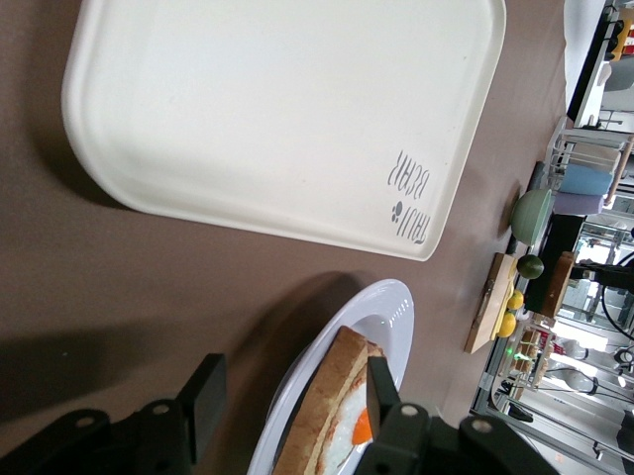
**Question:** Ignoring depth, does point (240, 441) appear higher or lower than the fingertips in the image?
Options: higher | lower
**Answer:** lower

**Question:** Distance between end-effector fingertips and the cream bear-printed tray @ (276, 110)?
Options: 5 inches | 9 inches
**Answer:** 5 inches

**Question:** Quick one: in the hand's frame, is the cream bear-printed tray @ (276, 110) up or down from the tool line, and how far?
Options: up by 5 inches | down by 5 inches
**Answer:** up by 5 inches

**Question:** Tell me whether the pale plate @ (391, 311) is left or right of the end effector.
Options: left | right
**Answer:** right

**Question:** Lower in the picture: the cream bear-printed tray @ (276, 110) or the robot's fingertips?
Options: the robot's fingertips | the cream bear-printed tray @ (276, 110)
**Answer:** the robot's fingertips

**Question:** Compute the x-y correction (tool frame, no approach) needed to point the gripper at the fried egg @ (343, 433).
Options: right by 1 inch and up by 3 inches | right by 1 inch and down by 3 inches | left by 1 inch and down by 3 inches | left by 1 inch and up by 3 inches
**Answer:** right by 1 inch and down by 3 inches

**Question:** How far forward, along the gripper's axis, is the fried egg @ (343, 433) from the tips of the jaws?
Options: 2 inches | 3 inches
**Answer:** 3 inches

